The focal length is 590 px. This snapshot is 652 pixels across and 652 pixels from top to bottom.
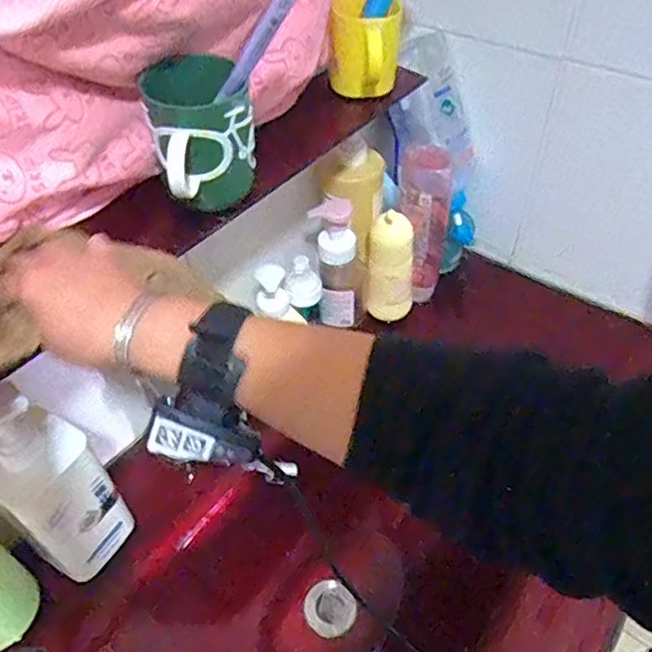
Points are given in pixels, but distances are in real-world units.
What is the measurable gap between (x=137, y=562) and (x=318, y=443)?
1.280ft

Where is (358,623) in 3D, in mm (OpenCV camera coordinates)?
(38, 341, 671)

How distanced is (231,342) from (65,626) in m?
0.427

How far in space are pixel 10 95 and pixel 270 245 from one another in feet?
1.083

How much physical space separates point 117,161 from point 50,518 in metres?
0.299

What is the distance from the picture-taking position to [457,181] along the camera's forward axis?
84.5 cm

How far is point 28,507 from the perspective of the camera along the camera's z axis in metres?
0.480

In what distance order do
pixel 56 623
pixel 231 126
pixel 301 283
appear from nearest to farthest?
pixel 231 126 < pixel 56 623 < pixel 301 283

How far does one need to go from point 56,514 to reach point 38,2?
0.384 meters

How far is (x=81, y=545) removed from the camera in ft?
1.783

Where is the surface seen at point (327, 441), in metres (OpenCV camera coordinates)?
(0.001, 0.067, 0.341)

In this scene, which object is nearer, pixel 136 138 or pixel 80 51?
pixel 80 51

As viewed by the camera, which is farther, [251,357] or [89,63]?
[89,63]

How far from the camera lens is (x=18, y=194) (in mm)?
408

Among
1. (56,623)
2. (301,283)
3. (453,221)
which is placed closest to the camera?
(56,623)

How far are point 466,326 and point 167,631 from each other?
593 mm

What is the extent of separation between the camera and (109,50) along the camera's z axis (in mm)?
397

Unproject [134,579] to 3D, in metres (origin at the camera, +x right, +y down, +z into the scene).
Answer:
(-0.202, 0.267, 0.619)

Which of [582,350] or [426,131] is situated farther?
[582,350]

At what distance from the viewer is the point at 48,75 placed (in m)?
0.389

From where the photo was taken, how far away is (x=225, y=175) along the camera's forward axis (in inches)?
18.04

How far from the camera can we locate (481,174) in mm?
813

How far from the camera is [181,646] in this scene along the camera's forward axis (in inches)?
24.26
